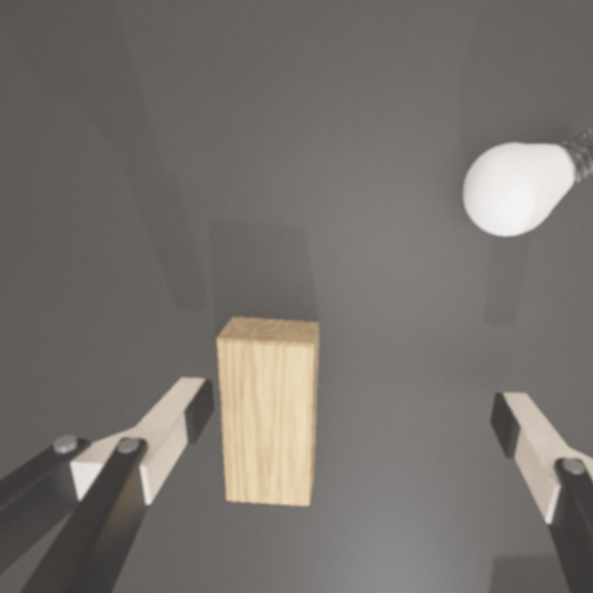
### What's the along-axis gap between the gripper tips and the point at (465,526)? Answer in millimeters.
17 millimeters.

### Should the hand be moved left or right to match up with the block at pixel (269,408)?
Left.

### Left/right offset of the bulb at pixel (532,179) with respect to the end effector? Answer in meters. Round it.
Right: 0.04 meters.

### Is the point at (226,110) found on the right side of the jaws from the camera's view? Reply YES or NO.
NO.

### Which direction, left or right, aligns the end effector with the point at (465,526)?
Right.

